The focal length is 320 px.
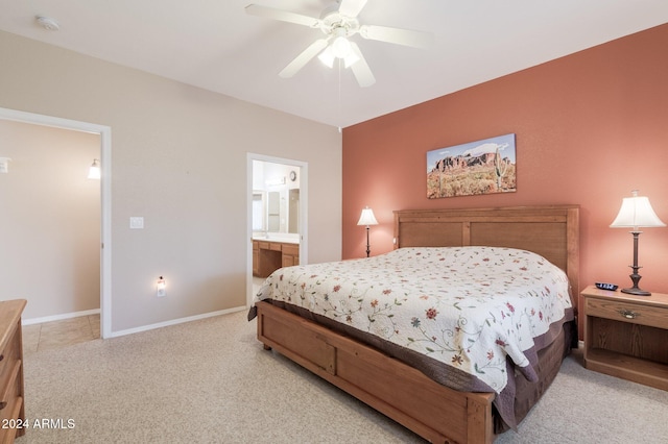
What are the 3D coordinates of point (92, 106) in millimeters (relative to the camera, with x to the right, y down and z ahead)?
(-2251, -1075, 2955)

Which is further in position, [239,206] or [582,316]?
[239,206]

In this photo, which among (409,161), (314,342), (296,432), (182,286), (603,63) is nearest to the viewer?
(296,432)

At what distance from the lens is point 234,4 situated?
2.23 meters

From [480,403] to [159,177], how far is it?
3.40 meters

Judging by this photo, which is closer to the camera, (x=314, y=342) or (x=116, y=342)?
(x=314, y=342)

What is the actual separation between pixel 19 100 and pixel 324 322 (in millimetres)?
3087

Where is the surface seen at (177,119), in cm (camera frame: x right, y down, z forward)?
(-170, -112, 346)

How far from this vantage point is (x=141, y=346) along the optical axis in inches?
112

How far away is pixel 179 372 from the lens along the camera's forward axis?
7.76 feet

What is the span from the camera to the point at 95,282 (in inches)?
156

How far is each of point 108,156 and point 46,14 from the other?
1.15 m

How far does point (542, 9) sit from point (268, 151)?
3.11m

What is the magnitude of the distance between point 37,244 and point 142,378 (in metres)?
2.55

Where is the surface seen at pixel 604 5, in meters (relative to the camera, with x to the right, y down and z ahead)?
(1.91, -1.53, 2.24)

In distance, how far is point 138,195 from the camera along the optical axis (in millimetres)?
3211

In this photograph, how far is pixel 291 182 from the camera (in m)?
6.01

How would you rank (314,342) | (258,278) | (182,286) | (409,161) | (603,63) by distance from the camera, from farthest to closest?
(258,278), (409,161), (182,286), (603,63), (314,342)

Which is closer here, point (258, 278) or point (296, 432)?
point (296, 432)

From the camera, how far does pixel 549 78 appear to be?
9.87ft

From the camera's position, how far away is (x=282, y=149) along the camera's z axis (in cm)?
436

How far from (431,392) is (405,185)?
3.03 meters

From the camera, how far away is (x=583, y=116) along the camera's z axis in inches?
112
